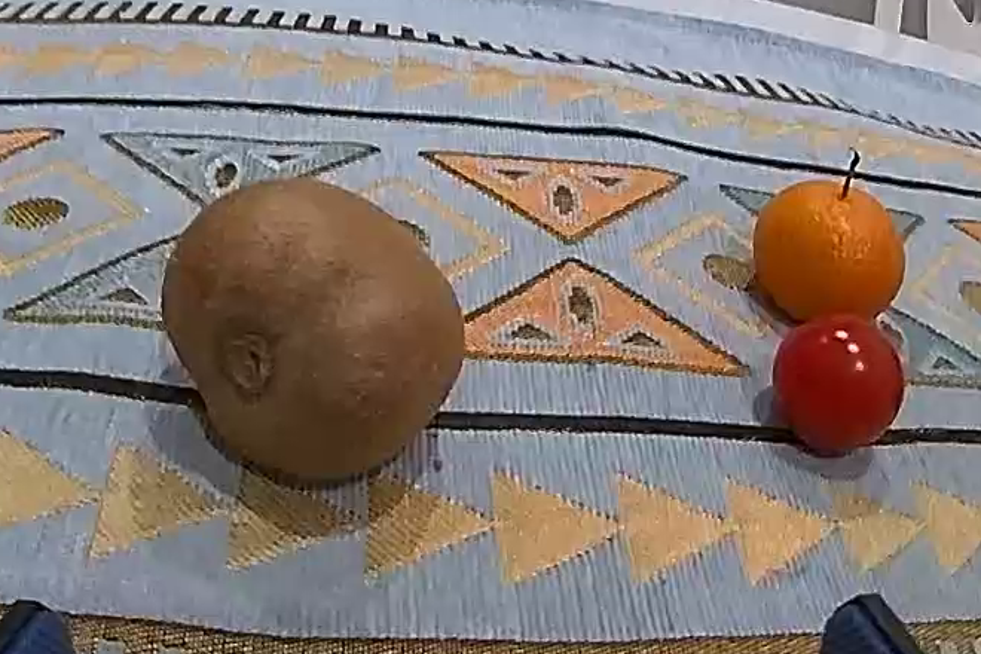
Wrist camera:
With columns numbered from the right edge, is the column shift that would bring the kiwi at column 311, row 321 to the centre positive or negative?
Negative.
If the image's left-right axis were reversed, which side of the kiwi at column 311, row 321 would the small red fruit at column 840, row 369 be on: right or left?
Left.
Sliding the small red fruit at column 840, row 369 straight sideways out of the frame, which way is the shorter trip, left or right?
Right.
